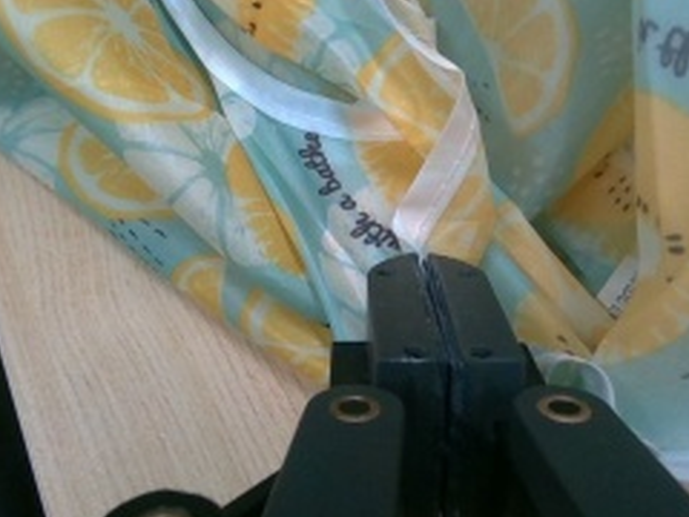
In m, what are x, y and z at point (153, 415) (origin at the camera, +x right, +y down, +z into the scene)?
(-0.039, 0.032, 0.128)

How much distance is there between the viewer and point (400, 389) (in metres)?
0.078

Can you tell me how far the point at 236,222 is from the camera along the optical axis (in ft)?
0.441

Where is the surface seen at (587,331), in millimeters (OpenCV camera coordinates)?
(40, 12, 102)

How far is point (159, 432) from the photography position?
0.126 m

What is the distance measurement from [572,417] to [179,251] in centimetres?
9.6

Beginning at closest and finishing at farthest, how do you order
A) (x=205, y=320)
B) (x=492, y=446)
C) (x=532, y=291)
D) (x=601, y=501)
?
(x=601, y=501) < (x=492, y=446) < (x=532, y=291) < (x=205, y=320)

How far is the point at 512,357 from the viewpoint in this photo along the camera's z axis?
3.03 inches

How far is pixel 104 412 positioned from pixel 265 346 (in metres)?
0.037

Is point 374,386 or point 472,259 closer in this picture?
point 374,386

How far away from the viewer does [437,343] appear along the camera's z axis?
0.081 meters

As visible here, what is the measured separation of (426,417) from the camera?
3.11 inches

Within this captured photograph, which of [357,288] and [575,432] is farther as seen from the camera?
[357,288]

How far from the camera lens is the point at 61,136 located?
15.4cm

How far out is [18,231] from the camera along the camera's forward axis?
15.0cm

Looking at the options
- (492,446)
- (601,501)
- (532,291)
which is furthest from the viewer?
(532,291)

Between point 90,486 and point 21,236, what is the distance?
62 millimetres

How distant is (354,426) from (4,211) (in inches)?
4.83

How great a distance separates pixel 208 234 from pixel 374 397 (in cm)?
7.5

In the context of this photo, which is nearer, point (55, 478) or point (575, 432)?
point (575, 432)

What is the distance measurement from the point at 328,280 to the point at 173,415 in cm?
4.5

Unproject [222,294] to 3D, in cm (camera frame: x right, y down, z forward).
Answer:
(-2.6, 0.8, 13.5)

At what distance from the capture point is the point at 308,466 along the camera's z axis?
61 mm
